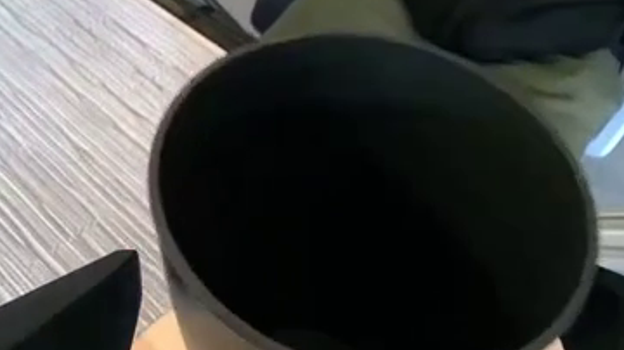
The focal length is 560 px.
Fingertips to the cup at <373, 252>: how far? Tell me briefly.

I'd put it at 3.5 centimeters.

